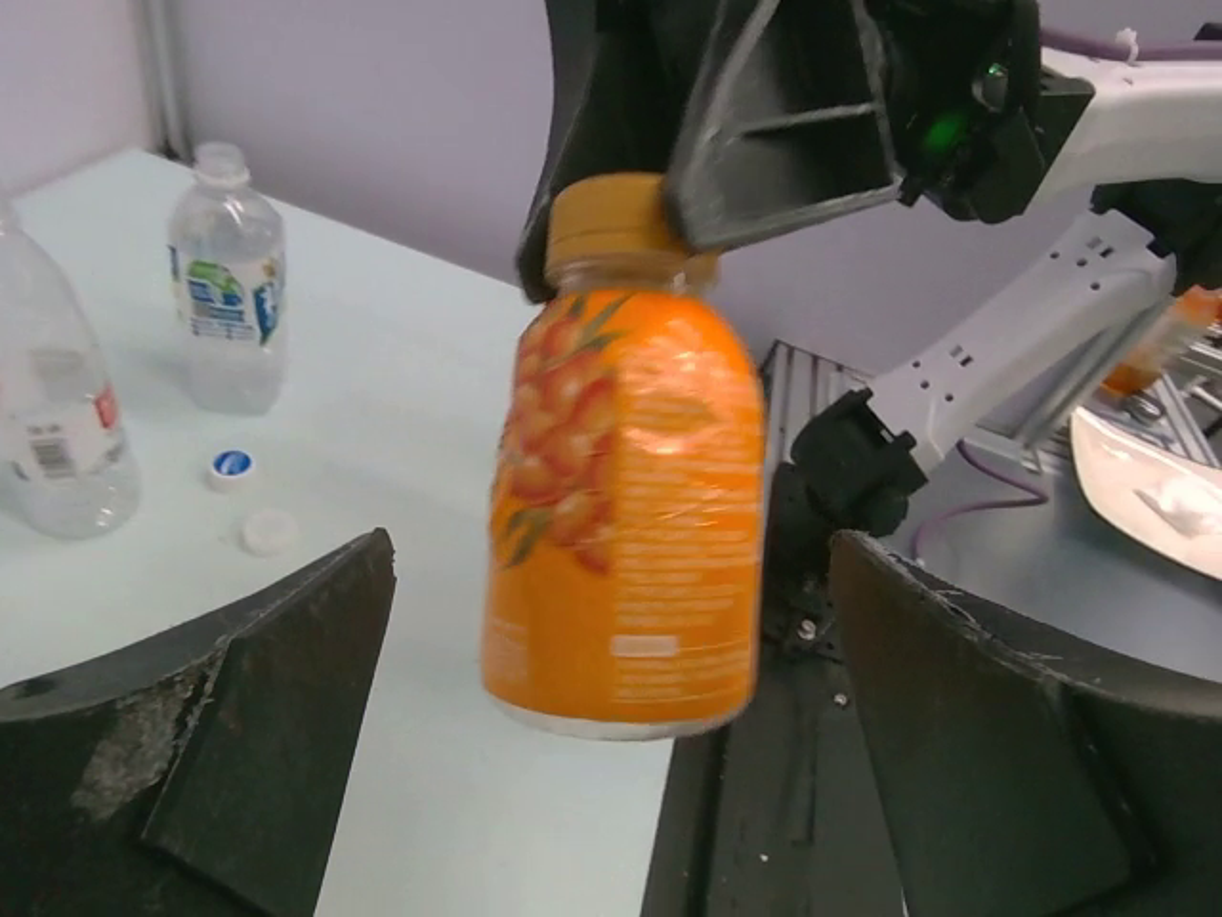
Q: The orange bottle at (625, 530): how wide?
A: 5.7 centimetres.
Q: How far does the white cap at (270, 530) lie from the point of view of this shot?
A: 50.6 centimetres.
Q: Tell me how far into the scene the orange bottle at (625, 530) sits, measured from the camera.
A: 14.7 centimetres.
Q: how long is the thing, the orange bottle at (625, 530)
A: 12.0 centimetres.
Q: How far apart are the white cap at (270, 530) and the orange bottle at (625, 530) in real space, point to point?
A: 43.2 centimetres.
